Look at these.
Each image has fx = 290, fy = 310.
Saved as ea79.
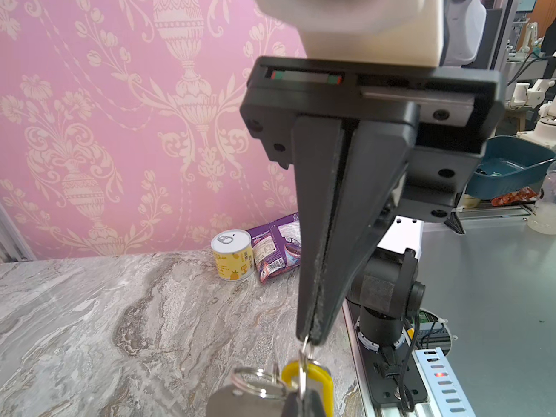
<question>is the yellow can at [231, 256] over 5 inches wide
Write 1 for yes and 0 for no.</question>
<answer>0</answer>
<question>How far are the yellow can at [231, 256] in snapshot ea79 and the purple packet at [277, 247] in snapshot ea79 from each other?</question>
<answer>3.7 inches</answer>
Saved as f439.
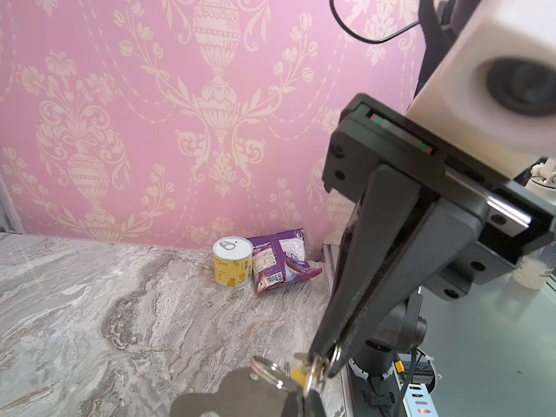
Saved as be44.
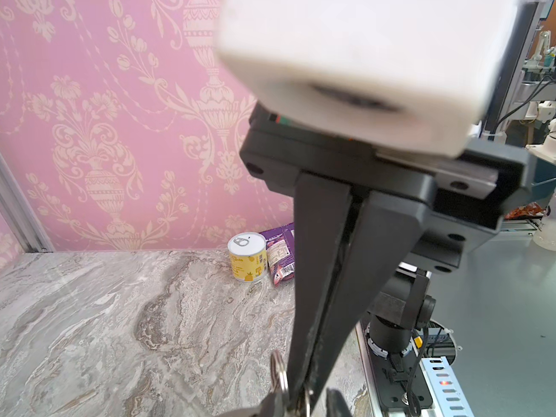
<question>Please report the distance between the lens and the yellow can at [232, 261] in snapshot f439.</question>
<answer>20.8 inches</answer>
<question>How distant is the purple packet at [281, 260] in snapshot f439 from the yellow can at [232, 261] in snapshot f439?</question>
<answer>4.0 inches</answer>
